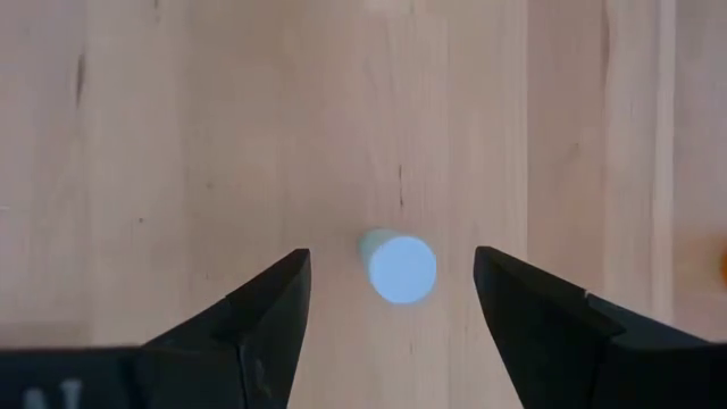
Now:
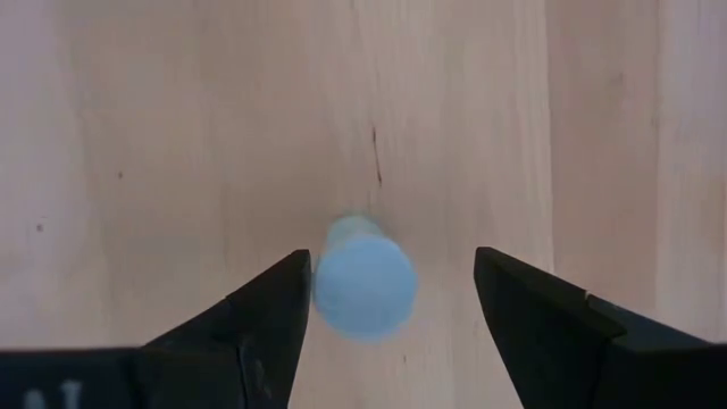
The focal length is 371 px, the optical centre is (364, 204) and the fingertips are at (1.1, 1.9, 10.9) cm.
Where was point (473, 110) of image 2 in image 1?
[472, 158]
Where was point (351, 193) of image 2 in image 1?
[380, 212]
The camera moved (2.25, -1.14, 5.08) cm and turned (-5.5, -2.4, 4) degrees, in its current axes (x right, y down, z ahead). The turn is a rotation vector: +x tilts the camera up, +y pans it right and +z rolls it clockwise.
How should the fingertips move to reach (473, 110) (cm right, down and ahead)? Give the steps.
In image 1: (472, 158)
Lens distortion: small, but the parallax is too slight for a reliable depth
Estimated depth ≈ 15.1 cm
Right of the camera = (x − centre x) × depth ÷ focal length = (473 − 364) × 15.1 ÷ 371 = 4.4 cm
Down from the camera = (y − centre y) × depth ÷ focal length = (110 − 204) × 15.1 ÷ 371 = -3.8 cm
From the fingertips = (right, down, depth) − fingertips = (4.4, -3.8, 15.1) − (1.1, 1.9, 10.9) = (3.3, -5.7, 4.2) cm
Would the fingertips close on that exact spot? no
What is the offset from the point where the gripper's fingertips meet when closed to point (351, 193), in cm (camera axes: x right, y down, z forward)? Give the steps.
In image 1: (380, 212)
Lens distortion: small
Without the rotation = (380, 212) rotated by (5.5, 2.4, -4) degrees = (395, 175)
Parallax in x = 395 − 351 = 44 px
Pixels from centre = 395 − 364 = 31 px
Depth = (focal length × move right − pixels from centre × move ahead) ÷ parallax = (371 × 2.25 − 31 × 5.08) ÷ 44 = (834.75 − 157.48) ÷ 44 = 677.27 ÷ 44 = 15.4 cm
Right of the camera = (x − centre x) × depth ÷ focal length = (351 − 364) × 15.4 ÷ 371 = -0.5 cm
Down from the camera = (y − centre y) × depth ÷ focal length = (193 − 204) × 15.4 ÷ 371 = -0.5 cm
From the fingertips = (right, down, depth) − fingertips = (-0.5, -0.5, 15.4) − (1.1, 1.9, 10.9) = (-1.6, -2.4, 4.5) cm
Would the fingertips close on that exact spot? no
